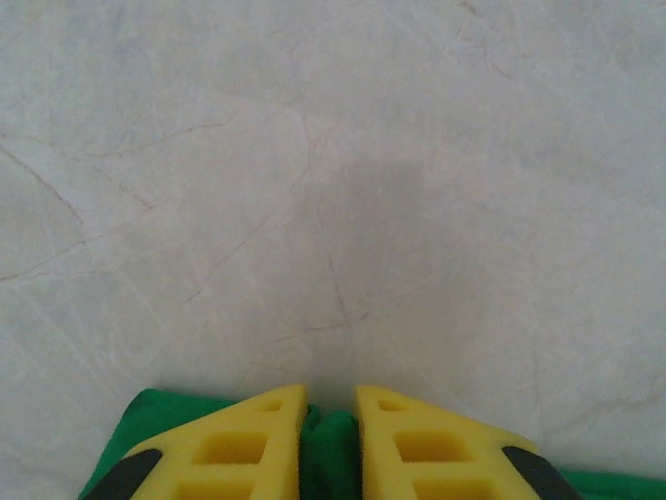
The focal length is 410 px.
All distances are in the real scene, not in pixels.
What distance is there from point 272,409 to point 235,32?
0.079 meters

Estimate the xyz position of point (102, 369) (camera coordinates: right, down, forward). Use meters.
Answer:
(-0.053, 0.028, 0.097)

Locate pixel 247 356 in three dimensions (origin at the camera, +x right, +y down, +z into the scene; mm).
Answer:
(-18, 24, 94)

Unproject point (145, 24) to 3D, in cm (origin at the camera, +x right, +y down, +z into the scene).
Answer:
(-4.0, -4.9, 8.8)

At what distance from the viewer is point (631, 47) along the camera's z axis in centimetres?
8.3

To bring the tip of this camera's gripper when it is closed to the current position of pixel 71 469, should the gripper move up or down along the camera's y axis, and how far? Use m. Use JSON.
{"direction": "down", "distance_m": 0.018}

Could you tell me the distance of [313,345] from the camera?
93mm

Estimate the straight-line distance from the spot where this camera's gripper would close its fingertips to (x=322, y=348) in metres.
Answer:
0.013

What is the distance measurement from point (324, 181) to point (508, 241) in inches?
1.65

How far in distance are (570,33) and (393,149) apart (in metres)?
0.043

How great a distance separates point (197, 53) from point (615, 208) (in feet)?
0.314

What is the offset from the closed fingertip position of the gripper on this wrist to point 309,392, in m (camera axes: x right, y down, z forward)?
(-0.005, -0.003, 0.001)

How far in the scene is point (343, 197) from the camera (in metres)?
0.089

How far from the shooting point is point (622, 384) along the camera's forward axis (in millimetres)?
89

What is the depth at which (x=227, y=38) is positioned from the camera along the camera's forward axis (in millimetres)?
87

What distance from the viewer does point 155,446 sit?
0.211 feet

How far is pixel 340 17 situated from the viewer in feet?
0.280

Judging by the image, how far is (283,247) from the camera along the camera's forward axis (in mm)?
91

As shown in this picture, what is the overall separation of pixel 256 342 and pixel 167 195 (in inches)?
1.53

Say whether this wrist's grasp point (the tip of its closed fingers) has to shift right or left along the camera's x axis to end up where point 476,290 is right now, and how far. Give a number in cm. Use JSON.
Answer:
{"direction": "right", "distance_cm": 3.2}

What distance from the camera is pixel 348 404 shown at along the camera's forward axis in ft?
0.307

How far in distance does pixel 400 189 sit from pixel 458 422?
4.7 cm
